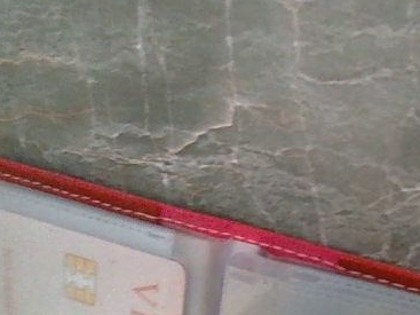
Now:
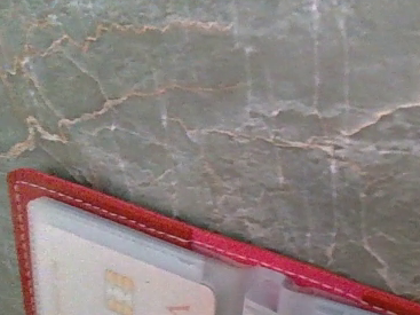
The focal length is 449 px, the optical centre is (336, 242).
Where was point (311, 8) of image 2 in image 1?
[138, 47]
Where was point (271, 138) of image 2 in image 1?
[114, 156]
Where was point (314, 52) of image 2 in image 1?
[142, 83]
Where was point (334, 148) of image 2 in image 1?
[165, 164]
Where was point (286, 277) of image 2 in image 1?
moved
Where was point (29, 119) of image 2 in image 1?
out of view
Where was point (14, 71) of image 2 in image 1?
out of view
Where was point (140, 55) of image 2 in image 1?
out of view
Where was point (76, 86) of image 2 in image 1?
out of view
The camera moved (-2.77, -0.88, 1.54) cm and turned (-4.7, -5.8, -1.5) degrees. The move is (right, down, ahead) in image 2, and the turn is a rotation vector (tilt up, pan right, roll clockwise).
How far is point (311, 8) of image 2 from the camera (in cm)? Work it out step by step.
Same point in image 1: (138, 47)
Lens distortion: small
Corrected for the turn = (138, 47) rotated by (4.7, 5.8, 1.5) degrees = (189, 5)
Parallax in x = 189 - 311 = -122 px
Pixels from centre = 189 - 336 = -147 px
Depth = (focal length * move right - pixels from centre * move ahead) / parallax = (449 * (-2.77) - (-147) * 1.54) / (-122) = (-1243.73 - (-226.38)) / (-122) = -1017.35 / (-122) = 8.3 cm
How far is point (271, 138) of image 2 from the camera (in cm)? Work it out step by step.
Same point in image 1: (114, 156)
Lens distortion: small
Corrected for the turn = (114, 156) rotated by (4.7, 5.8, 1.5) degrees = (167, 117)
Parallax in x = 167 - 271 = -104 px
Pixels from centre = 167 - 336 = -169 px
Depth = (focal length * move right - pixels from centre * move ahead) / parallax = (449 * (-2.77) - (-169) * 1.54) / (-104) = (-1243.73 - (-260.26)) / (-104) = -983.47 / (-104) = 9.5 cm
